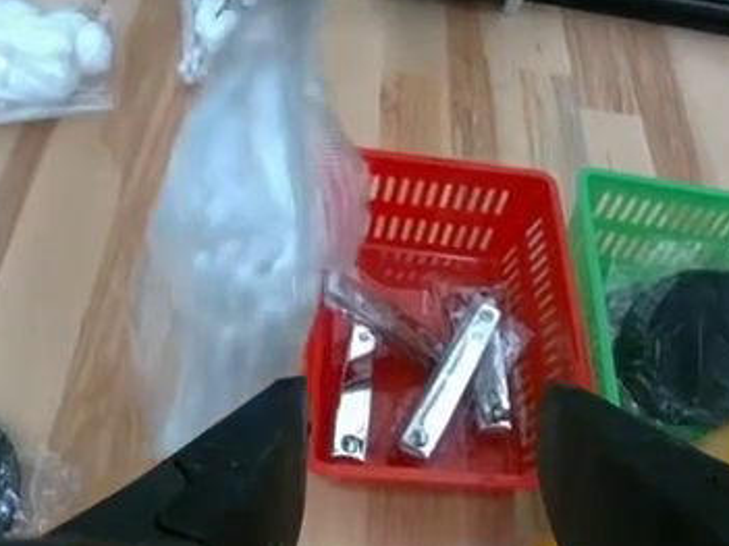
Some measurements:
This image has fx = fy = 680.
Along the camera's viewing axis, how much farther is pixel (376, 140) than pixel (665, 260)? 5.5 cm
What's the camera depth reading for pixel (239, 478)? 6.9 cm
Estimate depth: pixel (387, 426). 29.7 cm
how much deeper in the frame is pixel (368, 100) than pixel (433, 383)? 11.7 cm
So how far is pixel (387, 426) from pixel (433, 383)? 2.8 cm
